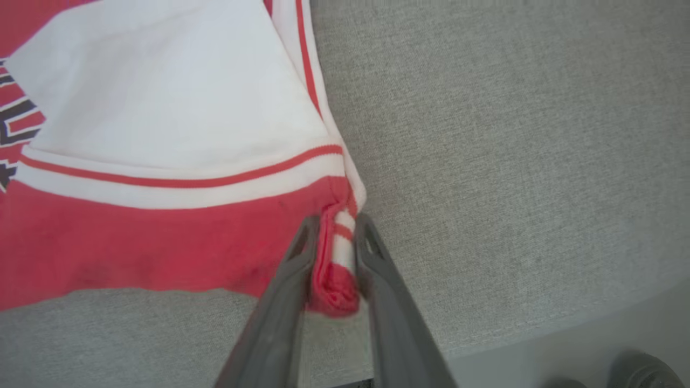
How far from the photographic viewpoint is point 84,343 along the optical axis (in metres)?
0.135

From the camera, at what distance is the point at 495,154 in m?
0.132

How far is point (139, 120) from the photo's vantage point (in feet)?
0.424

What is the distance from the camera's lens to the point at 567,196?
0.131 meters

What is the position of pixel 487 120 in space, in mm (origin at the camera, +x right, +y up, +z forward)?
(70, 46, 132)

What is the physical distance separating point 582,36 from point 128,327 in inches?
11.12

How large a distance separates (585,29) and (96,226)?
0.268 meters

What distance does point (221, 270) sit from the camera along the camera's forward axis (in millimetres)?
129

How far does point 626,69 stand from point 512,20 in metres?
0.066

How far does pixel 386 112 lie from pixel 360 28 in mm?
46

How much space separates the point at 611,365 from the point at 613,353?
1.1cm

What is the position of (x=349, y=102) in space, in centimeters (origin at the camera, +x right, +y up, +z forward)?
(0.1, 5.6, 13.4)

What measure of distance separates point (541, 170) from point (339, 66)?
11.4 cm

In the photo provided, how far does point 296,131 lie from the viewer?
0.418ft

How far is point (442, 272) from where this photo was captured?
0.130 metres

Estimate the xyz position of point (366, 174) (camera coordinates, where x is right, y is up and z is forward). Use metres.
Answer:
(0.010, 0.019, 0.132)

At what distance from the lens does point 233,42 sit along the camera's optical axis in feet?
0.424

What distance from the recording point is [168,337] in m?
0.134
